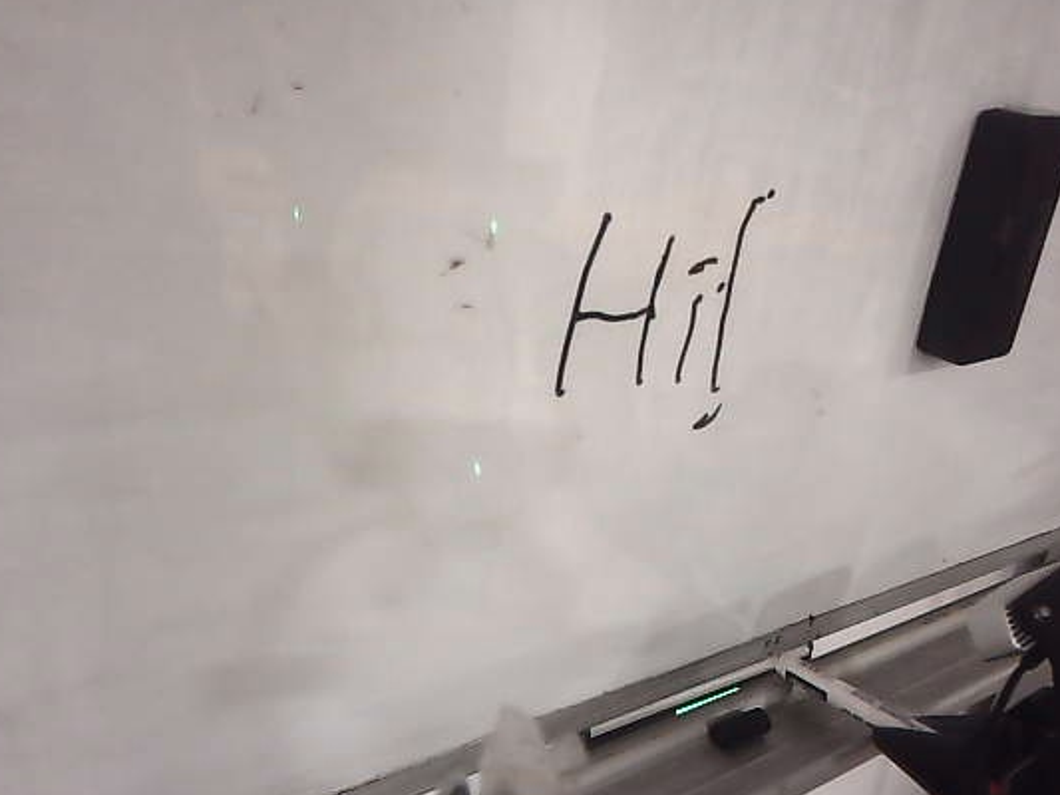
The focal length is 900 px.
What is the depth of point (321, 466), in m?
0.31
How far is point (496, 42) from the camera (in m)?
0.28
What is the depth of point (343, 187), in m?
0.28
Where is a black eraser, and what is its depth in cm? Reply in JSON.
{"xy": [1019, 152], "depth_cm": 43.8}
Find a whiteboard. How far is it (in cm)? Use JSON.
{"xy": [269, 509], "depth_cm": 31.0}
